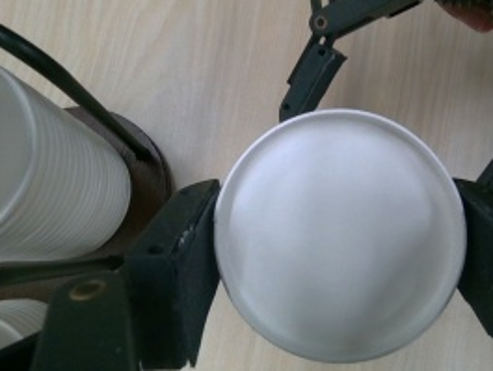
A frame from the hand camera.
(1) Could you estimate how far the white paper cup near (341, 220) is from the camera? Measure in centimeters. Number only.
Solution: 8.7
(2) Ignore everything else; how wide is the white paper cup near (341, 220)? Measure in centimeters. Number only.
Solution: 5.3
